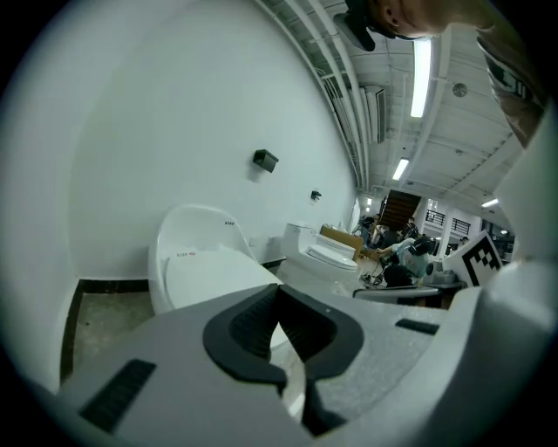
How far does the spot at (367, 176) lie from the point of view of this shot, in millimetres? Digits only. 3477
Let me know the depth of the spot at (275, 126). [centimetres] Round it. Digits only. 101
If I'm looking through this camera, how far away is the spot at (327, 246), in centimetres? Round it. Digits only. 179
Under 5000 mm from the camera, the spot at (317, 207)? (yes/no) yes
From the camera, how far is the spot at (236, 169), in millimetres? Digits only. 873
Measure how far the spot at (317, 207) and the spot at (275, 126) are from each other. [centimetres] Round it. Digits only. 143
